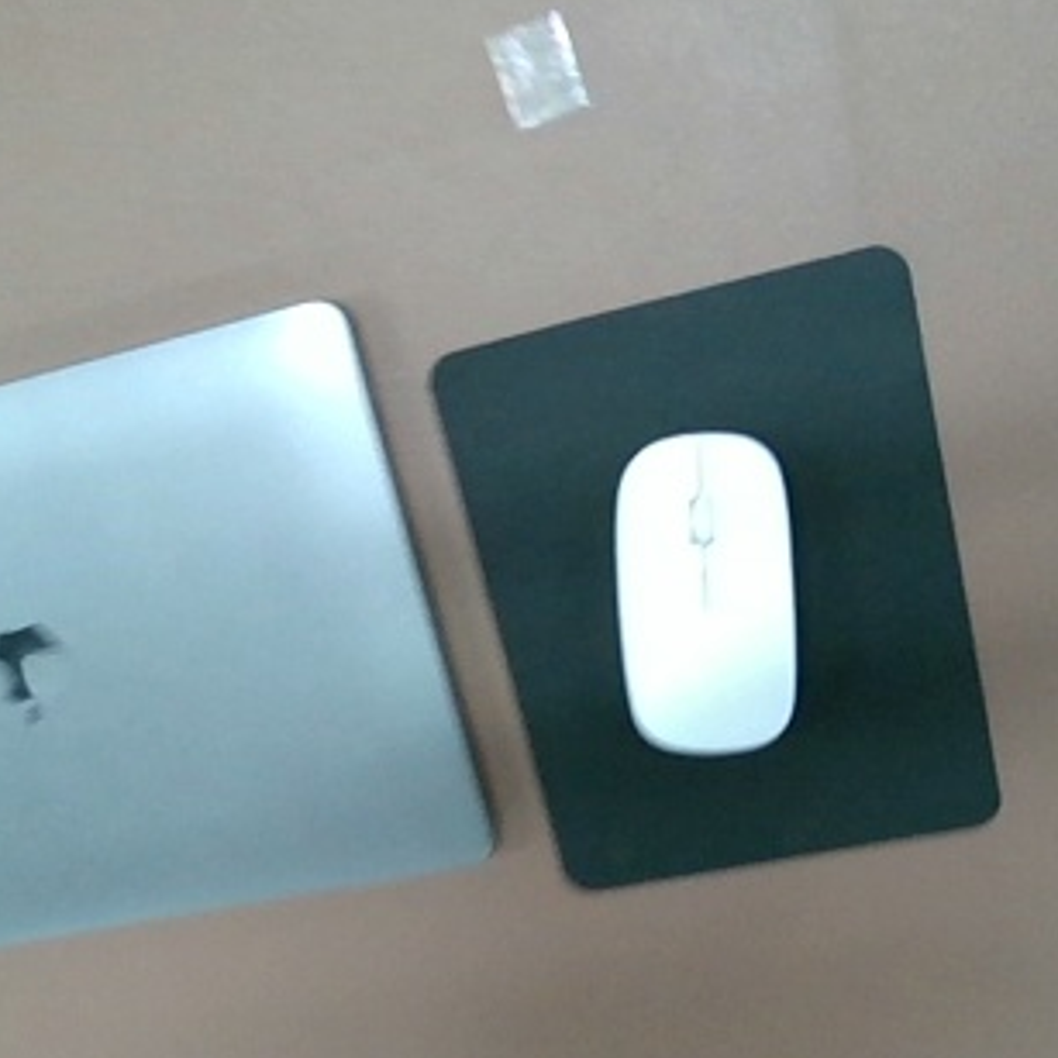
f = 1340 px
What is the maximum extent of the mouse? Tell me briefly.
From one end to the other, the mouse is roughly 11.3 centimeters.

